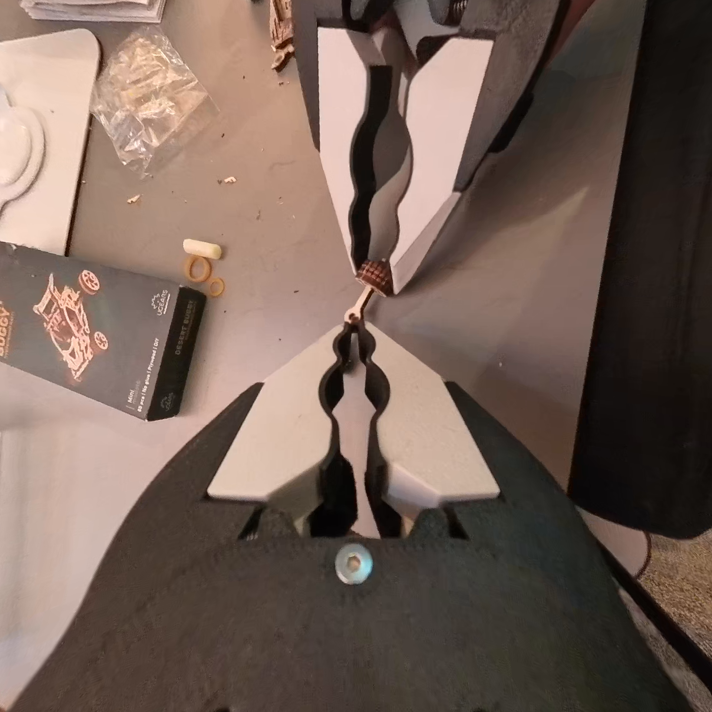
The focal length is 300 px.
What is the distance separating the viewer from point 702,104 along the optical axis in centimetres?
14.4

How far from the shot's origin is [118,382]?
7.98 inches

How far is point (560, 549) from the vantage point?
55 mm

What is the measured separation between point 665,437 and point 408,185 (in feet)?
0.616

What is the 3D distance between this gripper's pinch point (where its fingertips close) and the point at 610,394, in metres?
0.145

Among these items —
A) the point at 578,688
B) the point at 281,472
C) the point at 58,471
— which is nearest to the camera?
the point at 578,688

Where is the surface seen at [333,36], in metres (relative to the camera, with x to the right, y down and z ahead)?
(-0.008, -0.117, 0.109)

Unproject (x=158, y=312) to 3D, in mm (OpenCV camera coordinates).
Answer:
(-130, -29, 197)

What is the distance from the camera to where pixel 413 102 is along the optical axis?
4.16 inches

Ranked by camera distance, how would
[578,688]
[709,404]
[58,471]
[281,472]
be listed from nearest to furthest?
1. [578,688]
2. [281,472]
3. [709,404]
4. [58,471]

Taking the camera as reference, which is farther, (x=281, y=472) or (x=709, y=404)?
(x=709, y=404)

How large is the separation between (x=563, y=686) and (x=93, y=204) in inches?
14.45

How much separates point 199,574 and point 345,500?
144mm

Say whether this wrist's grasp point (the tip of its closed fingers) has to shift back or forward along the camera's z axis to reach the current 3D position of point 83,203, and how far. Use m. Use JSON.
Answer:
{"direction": "forward", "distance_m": 0.102}

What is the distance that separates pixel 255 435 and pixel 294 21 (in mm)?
154

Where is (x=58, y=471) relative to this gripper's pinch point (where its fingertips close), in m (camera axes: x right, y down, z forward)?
(-0.246, 0.111, 0.095)

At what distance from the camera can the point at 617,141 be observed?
153 millimetres

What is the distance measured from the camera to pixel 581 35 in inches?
6.30

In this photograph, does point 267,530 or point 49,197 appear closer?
point 267,530

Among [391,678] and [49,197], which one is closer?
[391,678]

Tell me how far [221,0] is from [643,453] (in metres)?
0.420

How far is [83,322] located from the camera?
212mm

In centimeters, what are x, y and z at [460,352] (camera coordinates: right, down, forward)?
(5.9, -0.2, 16.9)

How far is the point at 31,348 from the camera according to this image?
225 mm

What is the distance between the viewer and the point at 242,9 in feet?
0.723

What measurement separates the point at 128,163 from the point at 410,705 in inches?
12.90

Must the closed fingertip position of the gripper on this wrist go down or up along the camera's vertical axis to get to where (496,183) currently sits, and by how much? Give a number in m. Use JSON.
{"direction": "up", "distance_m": 0.081}
